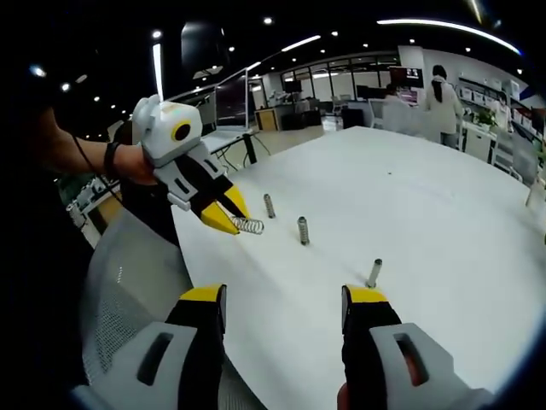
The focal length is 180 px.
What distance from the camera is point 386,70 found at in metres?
3.531

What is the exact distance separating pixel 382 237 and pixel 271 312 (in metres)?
0.233

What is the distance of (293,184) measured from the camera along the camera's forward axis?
1.726ft

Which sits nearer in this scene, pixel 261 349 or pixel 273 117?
pixel 261 349

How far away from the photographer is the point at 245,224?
20.8cm

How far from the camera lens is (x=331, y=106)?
15.862 feet

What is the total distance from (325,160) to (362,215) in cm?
34.2

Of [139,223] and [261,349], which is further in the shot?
[139,223]

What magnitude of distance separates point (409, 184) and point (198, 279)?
0.572m

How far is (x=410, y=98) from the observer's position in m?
2.096

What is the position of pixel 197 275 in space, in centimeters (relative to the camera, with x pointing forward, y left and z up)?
(30.4, 15.8, -12.7)

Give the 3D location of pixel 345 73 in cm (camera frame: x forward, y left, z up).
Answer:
(434.1, -213.3, 435.3)

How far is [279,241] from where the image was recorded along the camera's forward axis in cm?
34.5

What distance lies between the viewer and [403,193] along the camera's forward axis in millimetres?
387

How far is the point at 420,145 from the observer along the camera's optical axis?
0.654m

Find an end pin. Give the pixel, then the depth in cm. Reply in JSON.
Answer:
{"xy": [270, 206], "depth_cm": 39.2}

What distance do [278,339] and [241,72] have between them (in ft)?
2.475
